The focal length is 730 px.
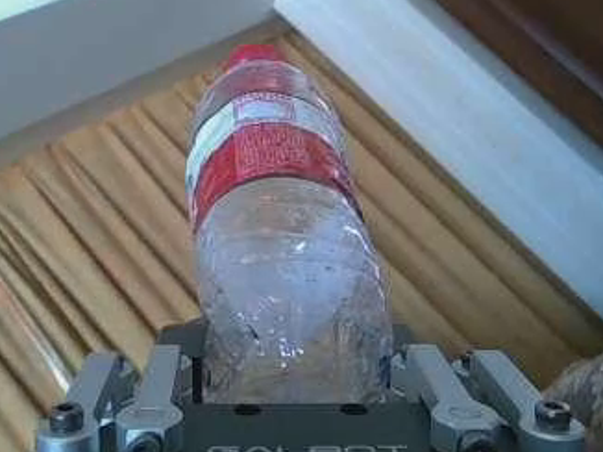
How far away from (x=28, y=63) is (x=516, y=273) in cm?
198.5

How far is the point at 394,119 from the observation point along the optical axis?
269.3 cm

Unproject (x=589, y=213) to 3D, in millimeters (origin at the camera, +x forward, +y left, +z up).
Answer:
(2320, -885, 41)

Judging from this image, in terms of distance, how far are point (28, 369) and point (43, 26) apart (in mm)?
1008

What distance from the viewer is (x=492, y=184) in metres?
2.532

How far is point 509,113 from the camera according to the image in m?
2.327

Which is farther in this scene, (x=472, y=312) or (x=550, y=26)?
(x=472, y=312)

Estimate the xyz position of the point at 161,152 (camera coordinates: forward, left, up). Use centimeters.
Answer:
(278.7, 54.2, 28.4)

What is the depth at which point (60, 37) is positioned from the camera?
6.652 ft

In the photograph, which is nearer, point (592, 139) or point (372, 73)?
point (592, 139)

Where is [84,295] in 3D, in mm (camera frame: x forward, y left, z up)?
(2372, 715, -227)

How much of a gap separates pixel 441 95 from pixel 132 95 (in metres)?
1.156

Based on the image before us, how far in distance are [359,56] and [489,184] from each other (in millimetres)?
646

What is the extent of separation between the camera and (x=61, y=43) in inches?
80.84

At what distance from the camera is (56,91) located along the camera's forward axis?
7.399 ft

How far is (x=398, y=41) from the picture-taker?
2.481 m

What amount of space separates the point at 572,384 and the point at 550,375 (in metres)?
1.212

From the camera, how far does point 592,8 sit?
234.8cm

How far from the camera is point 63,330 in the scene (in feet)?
7.453

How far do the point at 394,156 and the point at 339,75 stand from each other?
1.354ft
